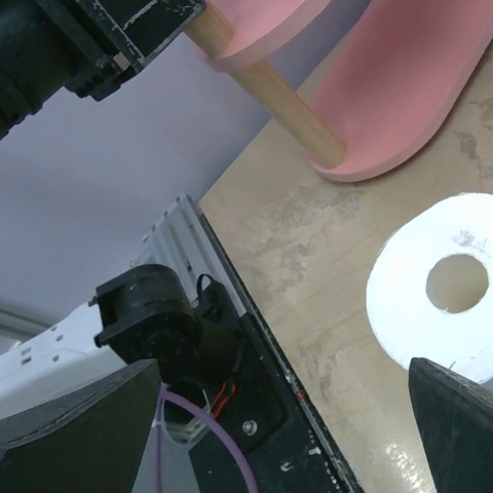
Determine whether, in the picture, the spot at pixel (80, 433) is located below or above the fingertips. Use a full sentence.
The spot at pixel (80, 433) appears below the fingertips in the picture.

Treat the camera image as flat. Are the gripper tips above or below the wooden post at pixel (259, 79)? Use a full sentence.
The gripper tips appear below the wooden post at pixel (259, 79) in the camera image.

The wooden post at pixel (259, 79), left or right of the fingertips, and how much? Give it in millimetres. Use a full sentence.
In the left-right direction, the wooden post at pixel (259, 79) is displaced from the claw by 17 mm to the left.

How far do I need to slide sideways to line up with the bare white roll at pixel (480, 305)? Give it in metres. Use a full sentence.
For the fingers to line up with the bare white roll at pixel (480, 305), the hand should shift 0.11 m to the right.

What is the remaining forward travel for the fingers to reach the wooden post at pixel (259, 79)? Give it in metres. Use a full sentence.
Moving straight along its axis, the tool tip reaches the level of the wooden post at pixel (259, 79) after 0.29 m.

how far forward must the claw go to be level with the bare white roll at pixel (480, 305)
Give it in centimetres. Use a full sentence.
The axial distance from the jaws to the bare white roll at pixel (480, 305) is 7 cm.

